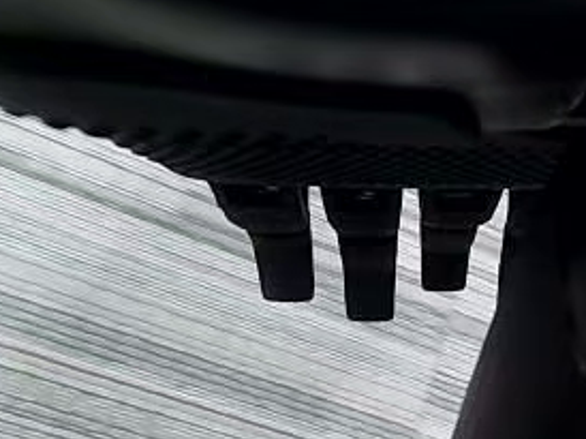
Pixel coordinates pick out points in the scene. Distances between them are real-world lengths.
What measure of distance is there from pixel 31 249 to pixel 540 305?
0.625 m

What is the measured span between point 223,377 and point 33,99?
0.560 m

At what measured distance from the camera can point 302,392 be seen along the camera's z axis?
1.983 feet

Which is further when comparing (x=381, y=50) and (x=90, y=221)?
(x=90, y=221)

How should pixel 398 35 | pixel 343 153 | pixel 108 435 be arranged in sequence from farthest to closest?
pixel 108 435 → pixel 343 153 → pixel 398 35

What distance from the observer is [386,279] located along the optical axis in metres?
0.157

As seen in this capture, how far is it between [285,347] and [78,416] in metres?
0.181

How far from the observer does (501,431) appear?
2.70 inches

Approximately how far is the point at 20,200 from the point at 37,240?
4.0 cm

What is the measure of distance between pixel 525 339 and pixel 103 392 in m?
0.582

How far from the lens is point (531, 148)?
7.0cm

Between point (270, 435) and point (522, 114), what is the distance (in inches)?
22.40

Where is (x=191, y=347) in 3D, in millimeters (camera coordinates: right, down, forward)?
(-90, 118, 614)

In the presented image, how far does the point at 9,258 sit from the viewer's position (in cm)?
63.5

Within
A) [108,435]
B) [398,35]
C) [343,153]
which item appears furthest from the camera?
[108,435]

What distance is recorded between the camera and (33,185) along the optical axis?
657mm

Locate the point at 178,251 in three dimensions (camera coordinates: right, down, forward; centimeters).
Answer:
(-10.2, 3.2, 64.3)

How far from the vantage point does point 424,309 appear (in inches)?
25.01

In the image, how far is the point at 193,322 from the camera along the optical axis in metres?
0.622

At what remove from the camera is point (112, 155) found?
2.193 feet

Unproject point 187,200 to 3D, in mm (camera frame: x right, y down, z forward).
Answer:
(-96, -15, 659)

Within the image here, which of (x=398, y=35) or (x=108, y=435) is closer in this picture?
(x=398, y=35)

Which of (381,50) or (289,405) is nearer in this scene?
(381,50)
